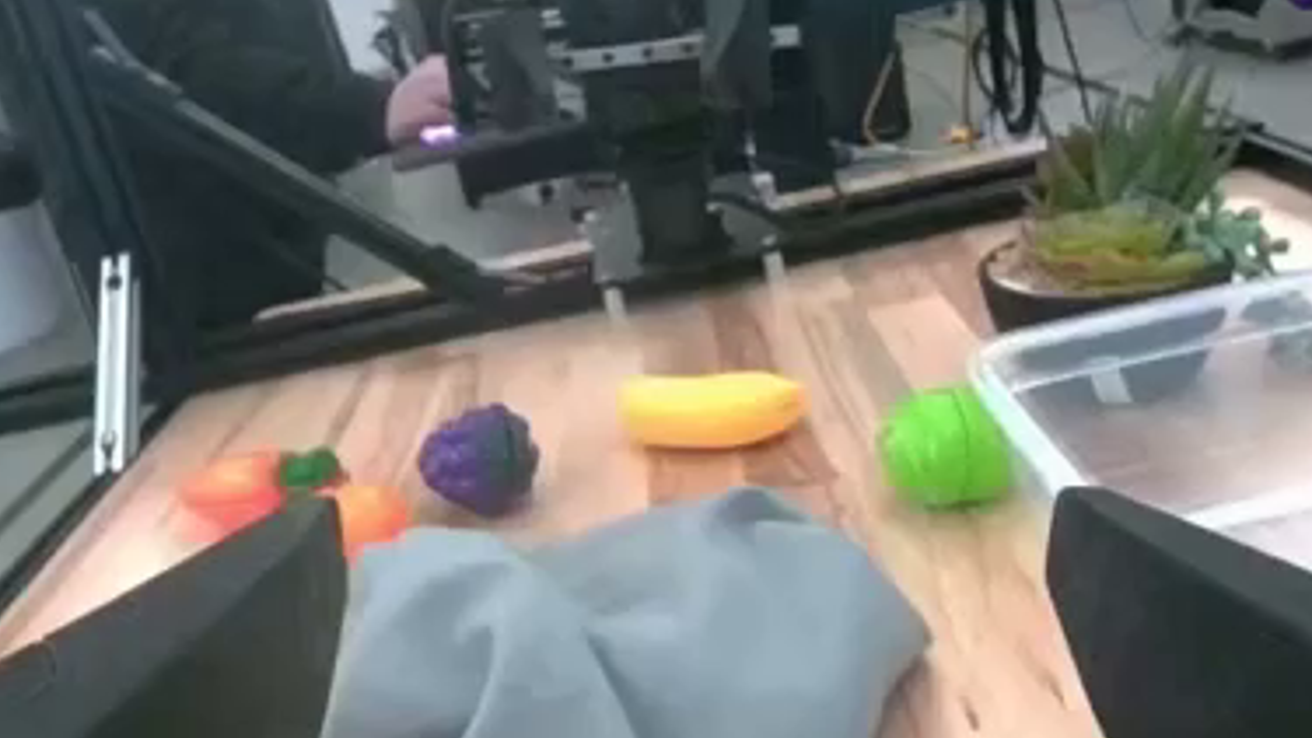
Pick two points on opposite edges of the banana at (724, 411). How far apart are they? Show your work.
True size ~ 8.4 cm
Edges: (624, 418), (803, 406)
Size in the image = sqrt((803 - 624)**2 + (418 - 406)**2) = 179 px
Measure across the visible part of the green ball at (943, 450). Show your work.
True size ~ 4.2 cm
Edges: (934, 394), (953, 505)
Size in the image = sqrt((953 - 934)**2 + (505 - 394)**2) = 113 px
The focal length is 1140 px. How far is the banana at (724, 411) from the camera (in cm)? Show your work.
Depth = focal length * true size / size in the image = 1140 * 8.4 / 179 = 53.5 cm
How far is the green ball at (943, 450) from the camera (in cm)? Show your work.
Depth = focal length * true size / size in the image = 1140 * 4.2 / 113 = 42.4 cm
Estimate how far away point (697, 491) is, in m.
0.503
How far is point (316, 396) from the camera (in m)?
0.731
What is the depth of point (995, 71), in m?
1.588
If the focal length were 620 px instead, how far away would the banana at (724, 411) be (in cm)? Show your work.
Depth = focal length * true size / size in the image = 620 * 8.4 / 179 = 29.1 cm
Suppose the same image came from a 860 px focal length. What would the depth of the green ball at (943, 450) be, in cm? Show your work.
Depth = focal length * true size / size in the image = 860 * 4.2 / 113 = 32.0 cm
